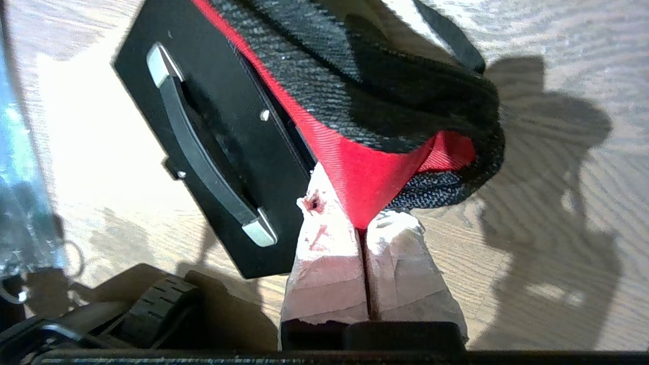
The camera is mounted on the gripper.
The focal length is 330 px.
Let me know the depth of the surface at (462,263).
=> Somewhere near 17.6 inches.
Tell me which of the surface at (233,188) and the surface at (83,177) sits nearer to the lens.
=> Pretty sure it's the surface at (233,188).
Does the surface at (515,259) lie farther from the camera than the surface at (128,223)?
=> nope
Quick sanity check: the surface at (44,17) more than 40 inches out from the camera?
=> nope
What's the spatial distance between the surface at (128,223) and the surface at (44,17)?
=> ~14.0 inches
